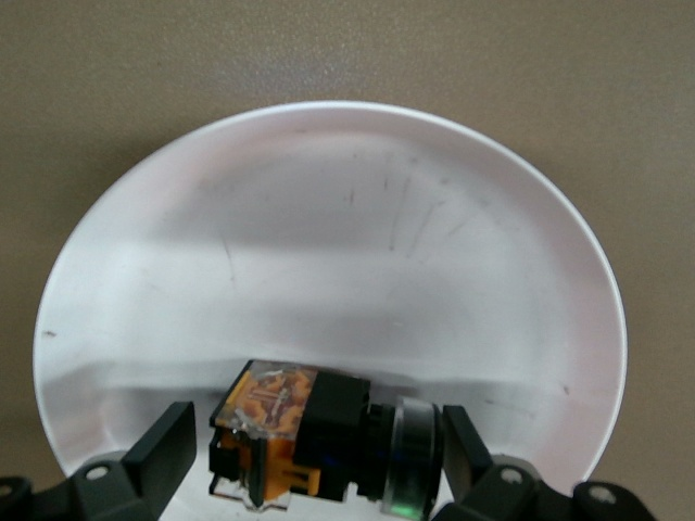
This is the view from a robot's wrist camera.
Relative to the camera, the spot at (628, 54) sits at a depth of 12 centimetres.
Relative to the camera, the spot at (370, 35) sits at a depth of 12 centimetres.
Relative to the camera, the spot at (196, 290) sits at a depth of 14 centimetres.
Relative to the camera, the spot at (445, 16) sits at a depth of 12 centimetres.
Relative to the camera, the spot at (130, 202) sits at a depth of 12 centimetres.
